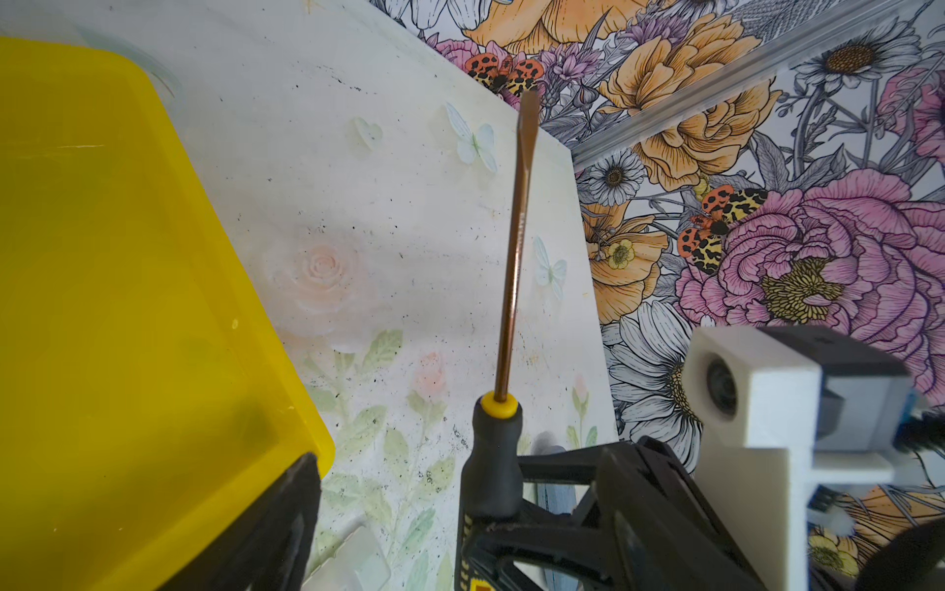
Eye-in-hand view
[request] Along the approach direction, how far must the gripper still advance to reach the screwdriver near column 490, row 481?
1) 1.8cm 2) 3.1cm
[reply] 1
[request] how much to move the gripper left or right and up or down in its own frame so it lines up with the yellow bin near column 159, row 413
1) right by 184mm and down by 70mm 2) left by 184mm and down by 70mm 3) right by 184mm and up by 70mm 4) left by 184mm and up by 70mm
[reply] 2
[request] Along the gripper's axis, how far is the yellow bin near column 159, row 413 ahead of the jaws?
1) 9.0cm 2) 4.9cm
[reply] 1
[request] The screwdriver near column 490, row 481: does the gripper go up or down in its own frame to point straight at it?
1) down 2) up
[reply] 1
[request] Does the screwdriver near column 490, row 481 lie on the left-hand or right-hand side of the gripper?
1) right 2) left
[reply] 1
